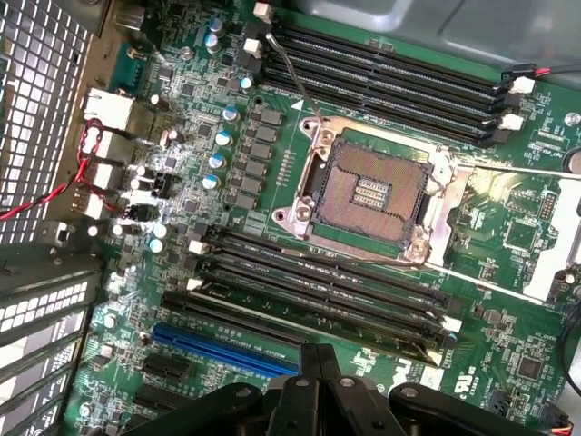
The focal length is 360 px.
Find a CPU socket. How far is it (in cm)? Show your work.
Pixel: (372, 195)
Endpoints: (324, 179), (418, 206)
Size in pixels = sqrt((418 - 324)^2 + (206 - 179)^2) = 98 px
Physical size ≈ 5.7 cm
Distance = focal length * physical size / size in pixels = 360 * 5.7 / 98 = 20.9 cm
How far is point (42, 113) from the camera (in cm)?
16.4
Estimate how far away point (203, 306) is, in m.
0.21
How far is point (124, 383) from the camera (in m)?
0.22
